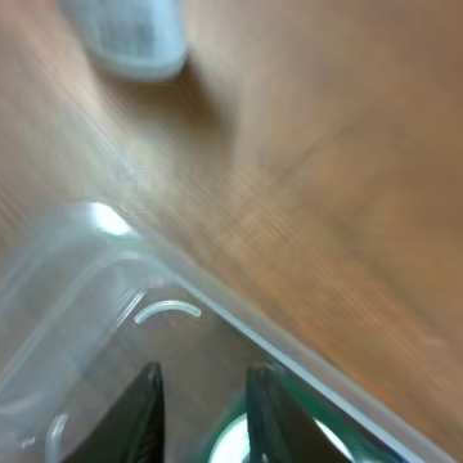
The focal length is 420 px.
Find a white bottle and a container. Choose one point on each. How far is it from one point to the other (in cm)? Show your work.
White bottle: pixel (133, 31), depth ~ 18.7 cm
Container: pixel (95, 304), depth ~ 20.8 cm
Difference across the image ~ 12.8 cm
Depth difference = 20.8 - 18.7 = 2.1 cm
Distance = sqrt(difference across the image**2 + depth difference**2) = sqrt(12.8**2 + 2.1**2) = 13.0 cm
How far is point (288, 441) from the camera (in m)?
0.06
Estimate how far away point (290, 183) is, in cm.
21.2
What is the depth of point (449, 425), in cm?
18.6
